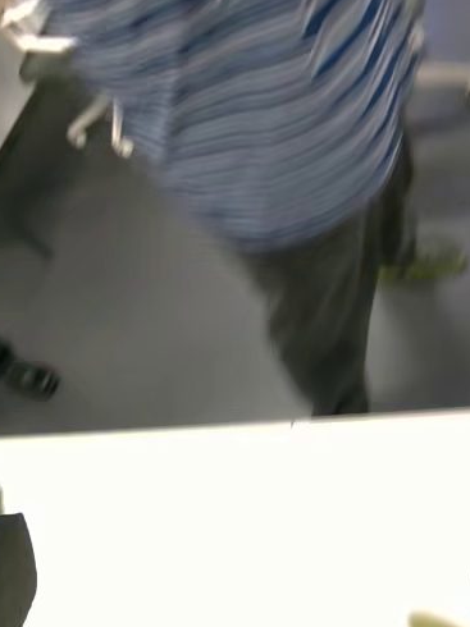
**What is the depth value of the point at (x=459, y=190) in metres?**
Roughly 1.48 m.

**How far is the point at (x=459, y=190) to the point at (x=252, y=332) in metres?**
Roughly 0.75 m.

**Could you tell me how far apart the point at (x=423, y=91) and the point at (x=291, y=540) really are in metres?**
Roughly 1.74 m.

